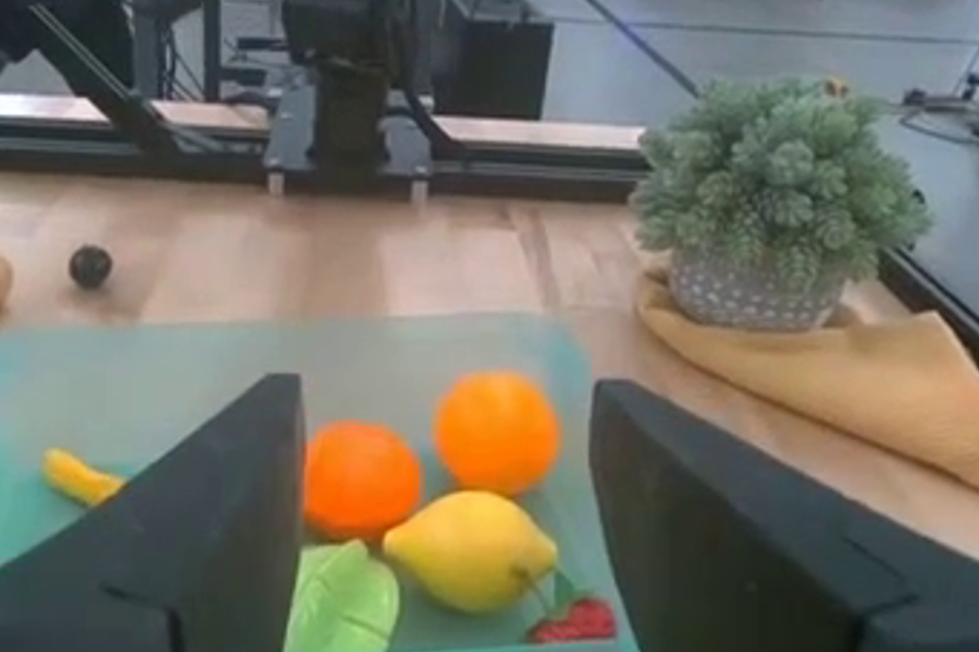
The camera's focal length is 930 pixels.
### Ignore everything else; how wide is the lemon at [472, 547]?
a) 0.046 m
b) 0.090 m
a) 0.046 m

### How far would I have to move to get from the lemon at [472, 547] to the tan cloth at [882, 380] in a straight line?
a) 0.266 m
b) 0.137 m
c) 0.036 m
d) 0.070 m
a) 0.266 m

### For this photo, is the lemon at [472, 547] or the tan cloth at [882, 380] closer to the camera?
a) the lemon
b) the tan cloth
a) the lemon

